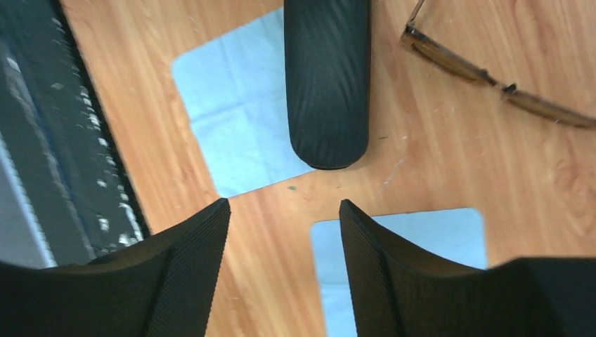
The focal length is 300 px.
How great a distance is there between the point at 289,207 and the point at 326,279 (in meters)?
0.075

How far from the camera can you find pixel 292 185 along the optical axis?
0.876 feet

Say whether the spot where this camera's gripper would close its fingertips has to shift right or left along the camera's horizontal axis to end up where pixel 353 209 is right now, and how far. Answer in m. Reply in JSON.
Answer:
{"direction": "right", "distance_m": 0.031}

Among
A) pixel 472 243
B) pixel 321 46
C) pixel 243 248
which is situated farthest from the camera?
pixel 243 248

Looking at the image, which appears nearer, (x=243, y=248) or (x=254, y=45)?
(x=254, y=45)

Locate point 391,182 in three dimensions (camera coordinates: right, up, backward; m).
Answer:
(0.079, -0.013, -0.250)

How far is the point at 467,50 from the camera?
0.223 metres

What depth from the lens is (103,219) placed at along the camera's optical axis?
0.313 m

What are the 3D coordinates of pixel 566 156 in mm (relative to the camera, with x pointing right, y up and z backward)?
(201, 8, -222)

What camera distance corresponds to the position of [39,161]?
0.313 metres

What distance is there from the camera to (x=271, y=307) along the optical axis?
29.1 cm

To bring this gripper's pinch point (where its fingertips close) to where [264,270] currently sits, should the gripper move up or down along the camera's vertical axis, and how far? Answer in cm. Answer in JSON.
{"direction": "down", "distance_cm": 7.9}

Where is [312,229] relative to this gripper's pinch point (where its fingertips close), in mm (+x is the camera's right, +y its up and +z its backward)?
(21, -37, -121)

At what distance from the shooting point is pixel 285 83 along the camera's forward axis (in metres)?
0.235

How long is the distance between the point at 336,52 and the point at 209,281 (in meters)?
0.172

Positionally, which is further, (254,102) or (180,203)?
(180,203)

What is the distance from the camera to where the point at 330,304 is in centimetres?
27.8

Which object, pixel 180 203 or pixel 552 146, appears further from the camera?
pixel 180 203

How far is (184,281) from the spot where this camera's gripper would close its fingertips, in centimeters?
6.5

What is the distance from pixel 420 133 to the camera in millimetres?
239

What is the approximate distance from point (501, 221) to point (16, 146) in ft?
1.535

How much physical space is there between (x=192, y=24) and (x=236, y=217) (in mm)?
176

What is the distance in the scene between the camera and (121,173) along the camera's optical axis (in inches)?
11.87

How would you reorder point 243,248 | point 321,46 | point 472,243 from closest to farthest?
point 321,46 < point 472,243 < point 243,248

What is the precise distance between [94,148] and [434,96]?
0.318 m

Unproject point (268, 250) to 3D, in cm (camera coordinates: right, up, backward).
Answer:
(-2.5, -7.9, -28.2)

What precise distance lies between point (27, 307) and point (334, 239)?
0.240 meters
